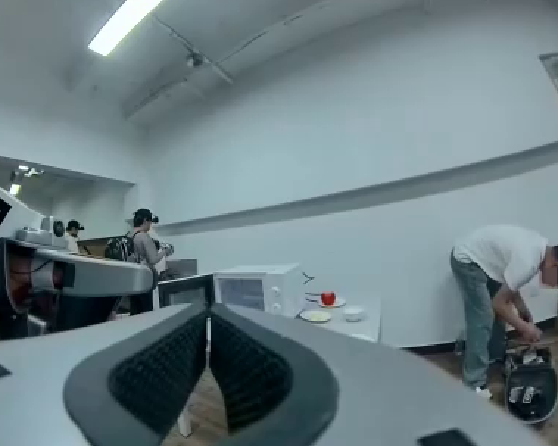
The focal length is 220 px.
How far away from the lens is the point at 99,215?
3335 millimetres

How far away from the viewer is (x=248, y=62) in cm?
214.5

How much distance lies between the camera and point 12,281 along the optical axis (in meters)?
0.093

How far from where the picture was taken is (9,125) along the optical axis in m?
1.080

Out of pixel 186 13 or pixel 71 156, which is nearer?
pixel 186 13

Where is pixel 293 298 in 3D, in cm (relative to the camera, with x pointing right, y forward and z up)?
(8.0, 110.8, -36.7)

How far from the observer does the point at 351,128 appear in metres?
1.880

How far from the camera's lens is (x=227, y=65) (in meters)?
2.120

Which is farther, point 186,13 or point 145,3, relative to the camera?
point 186,13

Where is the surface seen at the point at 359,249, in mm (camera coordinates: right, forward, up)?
(704, 1989, -232)

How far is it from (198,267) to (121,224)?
1.678 m

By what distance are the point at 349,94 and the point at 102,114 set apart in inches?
120.04

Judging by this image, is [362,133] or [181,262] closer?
[362,133]

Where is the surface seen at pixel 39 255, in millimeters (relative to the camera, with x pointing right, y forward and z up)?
(-181, 109, -32)

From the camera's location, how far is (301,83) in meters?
2.024

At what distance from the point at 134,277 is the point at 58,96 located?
3229mm

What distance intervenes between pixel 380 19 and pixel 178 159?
2812 millimetres

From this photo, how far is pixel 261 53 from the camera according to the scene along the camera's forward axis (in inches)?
80.77

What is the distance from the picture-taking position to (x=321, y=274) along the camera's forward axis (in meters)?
2.104

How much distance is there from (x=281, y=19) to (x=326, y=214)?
6.009ft

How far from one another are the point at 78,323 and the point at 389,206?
2090 mm
